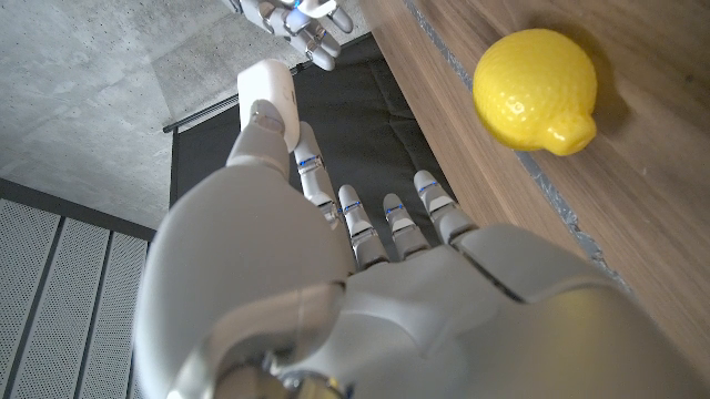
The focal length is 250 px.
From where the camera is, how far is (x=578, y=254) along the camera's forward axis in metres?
0.21

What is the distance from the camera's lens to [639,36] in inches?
4.52

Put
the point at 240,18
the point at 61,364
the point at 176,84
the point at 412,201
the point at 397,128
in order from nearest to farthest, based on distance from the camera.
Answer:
the point at 412,201, the point at 397,128, the point at 240,18, the point at 176,84, the point at 61,364

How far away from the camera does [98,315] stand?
107.1cm

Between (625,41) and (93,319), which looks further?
(93,319)

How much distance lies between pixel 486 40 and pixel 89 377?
1583 mm

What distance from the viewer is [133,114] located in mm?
885

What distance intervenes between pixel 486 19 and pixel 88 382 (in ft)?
5.21

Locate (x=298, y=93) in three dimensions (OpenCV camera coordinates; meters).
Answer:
(-0.165, -0.338, 0.807)

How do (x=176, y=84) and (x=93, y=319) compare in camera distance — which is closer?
(x=176, y=84)

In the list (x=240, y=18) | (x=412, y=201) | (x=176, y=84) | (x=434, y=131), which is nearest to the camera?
(x=434, y=131)

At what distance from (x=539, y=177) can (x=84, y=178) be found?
5.026 ft

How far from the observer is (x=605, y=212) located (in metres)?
0.17

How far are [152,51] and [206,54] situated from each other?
14.8cm

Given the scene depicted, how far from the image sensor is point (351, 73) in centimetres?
76.7

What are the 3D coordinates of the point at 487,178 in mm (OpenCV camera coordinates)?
(184, -33, 329)

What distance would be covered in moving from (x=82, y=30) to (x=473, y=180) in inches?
41.14

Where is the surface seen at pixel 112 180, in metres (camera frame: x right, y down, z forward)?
(-1.044, -0.105, 1.088)

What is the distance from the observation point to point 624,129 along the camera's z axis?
0.14 m

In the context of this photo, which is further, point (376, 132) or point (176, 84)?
point (176, 84)

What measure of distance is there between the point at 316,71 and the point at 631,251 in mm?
849

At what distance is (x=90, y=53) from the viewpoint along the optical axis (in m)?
0.72

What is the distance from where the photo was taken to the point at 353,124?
68.1 centimetres
